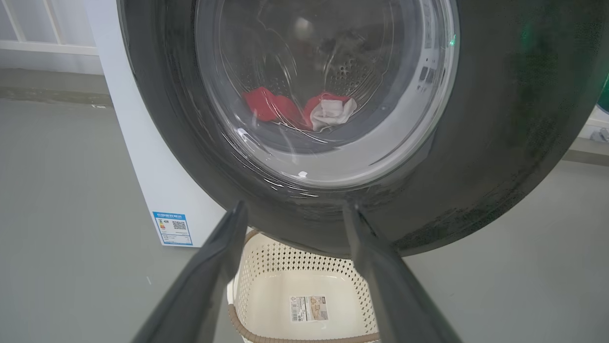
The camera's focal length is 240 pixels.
more distant of point (x=56, y=286) / point (x=62, y=142): Point (x=62, y=142).
more distant of point (x=561, y=205) / point (x=464, y=288): Point (x=561, y=205).
more distant of point (x=39, y=311) / point (x=450, y=255): Point (x=450, y=255).
point (x=417, y=265) distance to camera: 66.5cm.
spatial distance point (x=450, y=255) to point (x=39, y=311): 98.7cm.
